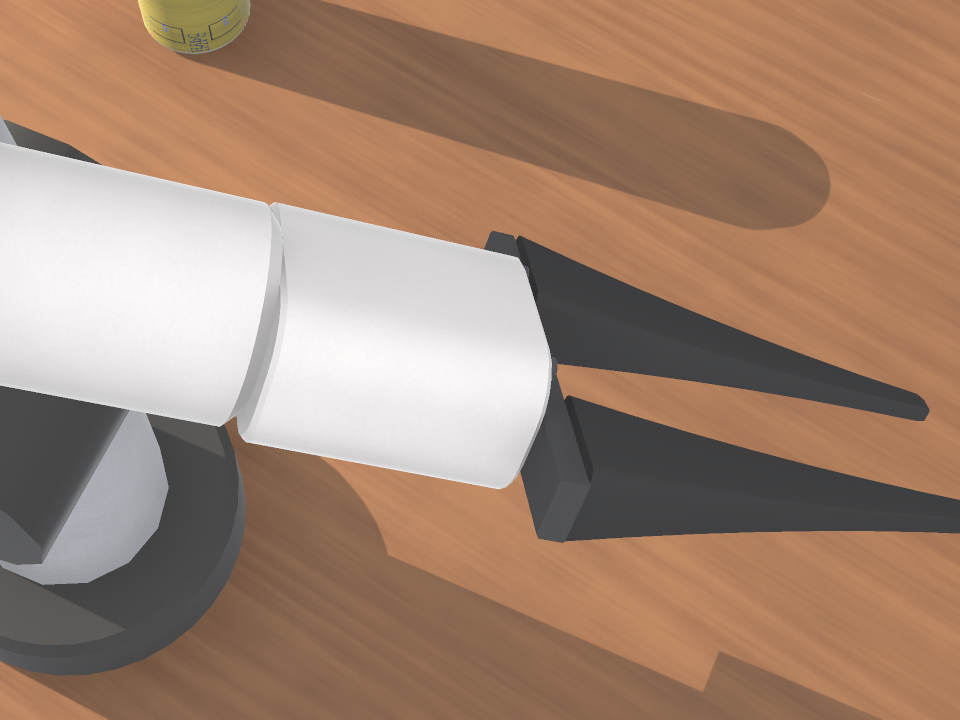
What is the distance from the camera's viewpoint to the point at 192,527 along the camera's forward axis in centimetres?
75.2

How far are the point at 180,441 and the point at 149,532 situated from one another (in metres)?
0.043

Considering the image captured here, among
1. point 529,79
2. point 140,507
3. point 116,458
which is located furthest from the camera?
point 529,79

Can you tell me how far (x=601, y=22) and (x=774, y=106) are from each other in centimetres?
9.5

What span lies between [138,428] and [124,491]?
26mm

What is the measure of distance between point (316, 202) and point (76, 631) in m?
0.237

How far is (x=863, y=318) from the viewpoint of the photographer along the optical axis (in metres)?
0.834

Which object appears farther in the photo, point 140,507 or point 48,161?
point 140,507

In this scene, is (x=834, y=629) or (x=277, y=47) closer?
(x=834, y=629)

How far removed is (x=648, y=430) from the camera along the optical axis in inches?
14.11

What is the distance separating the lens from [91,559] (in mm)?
723

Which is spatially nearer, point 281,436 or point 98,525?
point 281,436

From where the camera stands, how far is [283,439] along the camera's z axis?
1.127ft

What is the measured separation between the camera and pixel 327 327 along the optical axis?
33.5 cm

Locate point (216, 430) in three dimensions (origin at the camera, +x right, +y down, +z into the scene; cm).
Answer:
(-11.1, 3.0, 77.0)

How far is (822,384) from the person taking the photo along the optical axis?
40.9 centimetres

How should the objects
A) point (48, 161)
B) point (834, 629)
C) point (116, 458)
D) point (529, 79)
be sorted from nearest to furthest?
1. point (48, 161)
2. point (116, 458)
3. point (834, 629)
4. point (529, 79)

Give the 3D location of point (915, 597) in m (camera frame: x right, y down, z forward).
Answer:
(0.186, 0.101, 0.778)

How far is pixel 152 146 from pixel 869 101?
346 mm

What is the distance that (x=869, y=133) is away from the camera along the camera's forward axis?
0.876m

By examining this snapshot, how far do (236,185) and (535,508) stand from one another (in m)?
0.543

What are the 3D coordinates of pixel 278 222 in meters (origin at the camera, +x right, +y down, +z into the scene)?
(-0.039, -0.027, 0.353)

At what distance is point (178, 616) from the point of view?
0.745m
